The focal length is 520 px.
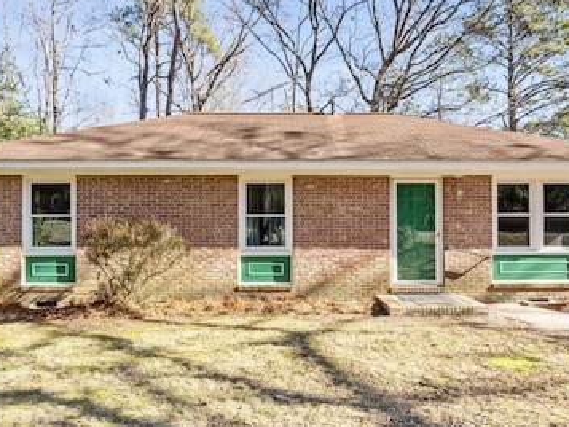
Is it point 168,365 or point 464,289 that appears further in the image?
point 464,289

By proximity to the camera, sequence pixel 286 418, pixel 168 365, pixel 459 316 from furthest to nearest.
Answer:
pixel 459 316
pixel 168 365
pixel 286 418

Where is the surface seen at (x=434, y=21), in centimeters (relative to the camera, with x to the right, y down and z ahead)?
(615, -789, 2139)

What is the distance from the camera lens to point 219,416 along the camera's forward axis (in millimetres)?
4427

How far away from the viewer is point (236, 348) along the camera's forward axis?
669 centimetres

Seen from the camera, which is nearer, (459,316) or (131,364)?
(131,364)

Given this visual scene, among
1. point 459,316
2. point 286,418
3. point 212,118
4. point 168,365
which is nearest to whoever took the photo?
point 286,418

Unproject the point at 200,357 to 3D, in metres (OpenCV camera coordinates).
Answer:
(-1.01, 1.72, 6.22)

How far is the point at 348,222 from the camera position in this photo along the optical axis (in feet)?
32.8

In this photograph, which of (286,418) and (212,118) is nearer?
(286,418)

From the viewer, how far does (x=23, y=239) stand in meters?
9.84

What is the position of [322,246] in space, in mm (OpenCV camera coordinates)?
(734, 629, 10018)

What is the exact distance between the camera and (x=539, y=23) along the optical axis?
20.0 m

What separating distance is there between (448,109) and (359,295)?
1577 centimetres

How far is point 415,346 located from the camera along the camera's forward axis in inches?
262

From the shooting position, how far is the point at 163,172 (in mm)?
9690

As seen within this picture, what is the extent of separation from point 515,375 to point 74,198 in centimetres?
807

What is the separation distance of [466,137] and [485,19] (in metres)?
12.0

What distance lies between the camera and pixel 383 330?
299 inches

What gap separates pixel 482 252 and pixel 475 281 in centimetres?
57

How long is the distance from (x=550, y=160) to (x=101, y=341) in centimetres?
817

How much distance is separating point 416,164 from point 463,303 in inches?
100

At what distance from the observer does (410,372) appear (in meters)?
5.64
